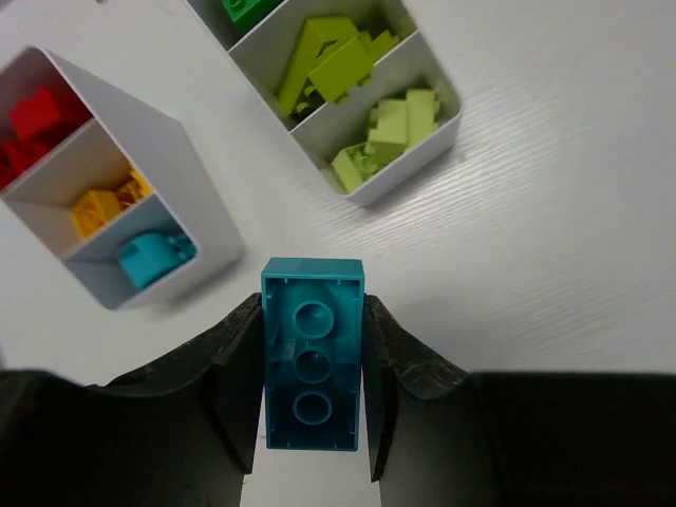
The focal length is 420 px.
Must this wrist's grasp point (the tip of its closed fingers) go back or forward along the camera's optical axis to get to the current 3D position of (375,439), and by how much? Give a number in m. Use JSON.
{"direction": "back", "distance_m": 0.055}

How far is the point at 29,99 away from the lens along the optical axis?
0.246 metres

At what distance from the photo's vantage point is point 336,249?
0.333 meters

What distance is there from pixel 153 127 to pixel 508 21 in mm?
274

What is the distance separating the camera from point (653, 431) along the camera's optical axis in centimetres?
3.1

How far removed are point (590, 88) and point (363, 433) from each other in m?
0.304

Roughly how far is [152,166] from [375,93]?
15.7 cm

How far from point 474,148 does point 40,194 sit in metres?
0.316

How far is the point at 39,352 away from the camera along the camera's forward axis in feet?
1.362

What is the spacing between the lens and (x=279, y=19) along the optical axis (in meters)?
0.230

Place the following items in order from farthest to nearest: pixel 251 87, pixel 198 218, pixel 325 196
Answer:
pixel 325 196, pixel 198 218, pixel 251 87

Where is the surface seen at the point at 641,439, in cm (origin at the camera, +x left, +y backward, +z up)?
(-2.3, -3.0, -1.4)

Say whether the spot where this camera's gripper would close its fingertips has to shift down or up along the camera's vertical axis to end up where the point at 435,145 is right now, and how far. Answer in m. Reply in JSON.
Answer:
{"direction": "up", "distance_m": 0.090}

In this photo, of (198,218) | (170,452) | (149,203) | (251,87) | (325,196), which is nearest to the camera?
(170,452)

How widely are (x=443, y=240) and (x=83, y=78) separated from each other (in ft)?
0.876

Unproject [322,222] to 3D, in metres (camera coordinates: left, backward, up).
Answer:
(0.006, -0.336, 0.028)

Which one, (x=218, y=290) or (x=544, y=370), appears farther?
(x=218, y=290)

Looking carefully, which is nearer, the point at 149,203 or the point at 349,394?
the point at 349,394

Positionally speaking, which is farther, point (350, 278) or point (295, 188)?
point (295, 188)

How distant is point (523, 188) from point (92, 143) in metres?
0.298

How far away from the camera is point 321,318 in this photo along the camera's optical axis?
13.4 cm

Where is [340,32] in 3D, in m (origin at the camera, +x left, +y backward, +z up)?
(-0.006, -0.246, 0.135)

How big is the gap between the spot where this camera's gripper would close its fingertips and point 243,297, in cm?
21.8

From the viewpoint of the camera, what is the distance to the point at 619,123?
28.0 cm

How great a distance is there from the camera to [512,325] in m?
0.300

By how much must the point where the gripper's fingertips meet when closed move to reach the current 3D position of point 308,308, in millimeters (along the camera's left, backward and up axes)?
(2, 14, 0)

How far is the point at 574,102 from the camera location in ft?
0.943
